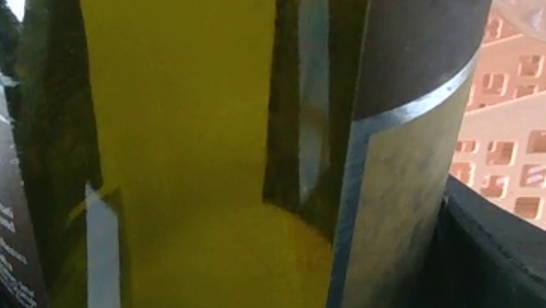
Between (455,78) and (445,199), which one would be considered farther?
(445,199)

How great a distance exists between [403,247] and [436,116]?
0.068 feet

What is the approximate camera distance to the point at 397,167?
0.255 ft

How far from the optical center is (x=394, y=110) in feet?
0.235

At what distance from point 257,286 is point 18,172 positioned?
0.031 m

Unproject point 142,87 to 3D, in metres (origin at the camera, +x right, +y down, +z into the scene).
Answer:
(-0.013, -0.007, 0.064)

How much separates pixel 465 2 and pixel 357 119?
0.017 meters

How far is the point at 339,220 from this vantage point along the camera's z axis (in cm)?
7.8

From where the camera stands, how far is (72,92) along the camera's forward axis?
65mm

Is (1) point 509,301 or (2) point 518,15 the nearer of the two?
(1) point 509,301

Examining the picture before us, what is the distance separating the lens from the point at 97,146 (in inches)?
2.71

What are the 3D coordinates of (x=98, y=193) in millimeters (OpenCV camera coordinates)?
(-19, 4, 72)

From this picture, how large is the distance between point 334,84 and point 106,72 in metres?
0.023

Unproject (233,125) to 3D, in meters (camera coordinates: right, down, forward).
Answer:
(-0.004, -0.003, 0.067)

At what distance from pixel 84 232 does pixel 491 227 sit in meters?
0.059

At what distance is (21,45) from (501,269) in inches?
2.53

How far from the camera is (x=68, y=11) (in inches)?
2.34

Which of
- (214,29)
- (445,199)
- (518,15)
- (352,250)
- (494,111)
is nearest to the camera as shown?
(214,29)

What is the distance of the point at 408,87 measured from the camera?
70 millimetres

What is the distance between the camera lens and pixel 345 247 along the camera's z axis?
0.080 meters

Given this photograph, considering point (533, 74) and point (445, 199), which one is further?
point (533, 74)

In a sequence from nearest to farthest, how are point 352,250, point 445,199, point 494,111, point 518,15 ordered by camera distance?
1. point 352,250
2. point 445,199
3. point 518,15
4. point 494,111

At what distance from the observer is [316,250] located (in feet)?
0.258
